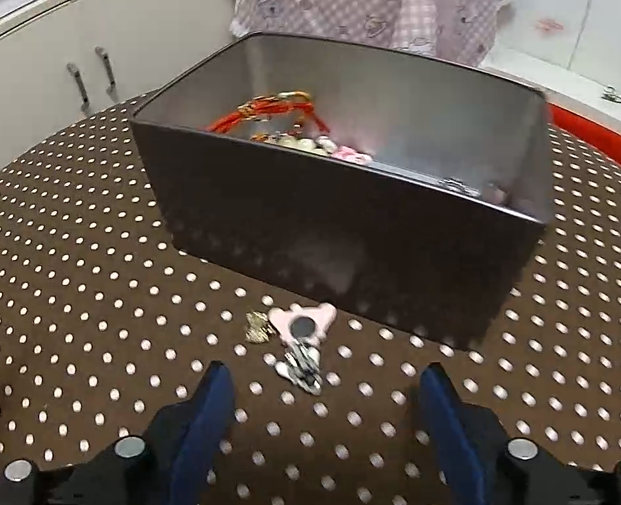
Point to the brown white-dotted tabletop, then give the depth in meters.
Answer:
(64, 301), 0.158 meters

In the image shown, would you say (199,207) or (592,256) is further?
(592,256)

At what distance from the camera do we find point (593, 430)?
113 mm

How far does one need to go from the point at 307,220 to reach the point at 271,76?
108 millimetres

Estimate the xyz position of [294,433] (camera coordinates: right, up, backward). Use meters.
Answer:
(-0.006, -0.059, -0.122)

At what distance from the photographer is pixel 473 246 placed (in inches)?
4.16

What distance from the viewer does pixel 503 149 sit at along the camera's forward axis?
0.554 ft

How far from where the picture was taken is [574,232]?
17.9 centimetres

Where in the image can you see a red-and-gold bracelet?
[260, 114]

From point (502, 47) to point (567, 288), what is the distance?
56.58 inches

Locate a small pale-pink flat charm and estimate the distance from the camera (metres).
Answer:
[303, 325], 0.145 metres

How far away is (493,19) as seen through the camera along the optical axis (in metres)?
0.994

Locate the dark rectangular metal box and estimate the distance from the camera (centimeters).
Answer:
(345,236), 12.4 centimeters

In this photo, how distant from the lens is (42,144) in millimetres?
251

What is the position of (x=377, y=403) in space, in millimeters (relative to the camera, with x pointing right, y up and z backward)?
(23, -51, -129)

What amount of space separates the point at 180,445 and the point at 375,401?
0.073 m

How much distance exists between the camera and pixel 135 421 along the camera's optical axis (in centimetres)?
12.4

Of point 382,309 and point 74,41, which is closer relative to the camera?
point 382,309

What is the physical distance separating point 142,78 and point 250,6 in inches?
13.06

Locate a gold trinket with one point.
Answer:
[255,329]

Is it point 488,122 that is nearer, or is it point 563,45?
point 488,122

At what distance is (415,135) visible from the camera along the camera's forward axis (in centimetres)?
19.0
